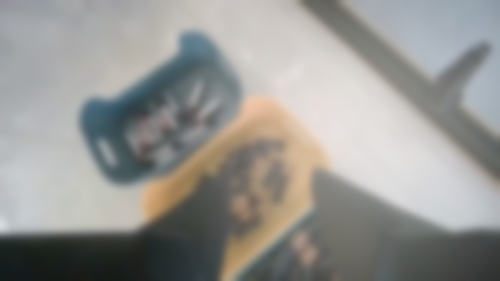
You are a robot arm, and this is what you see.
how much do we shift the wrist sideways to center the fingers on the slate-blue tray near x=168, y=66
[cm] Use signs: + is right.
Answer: -9.9
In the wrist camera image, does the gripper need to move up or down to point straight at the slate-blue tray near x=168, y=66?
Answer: up
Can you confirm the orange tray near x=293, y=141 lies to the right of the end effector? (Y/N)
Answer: Y
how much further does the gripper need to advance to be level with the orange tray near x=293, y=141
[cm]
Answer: 14.4
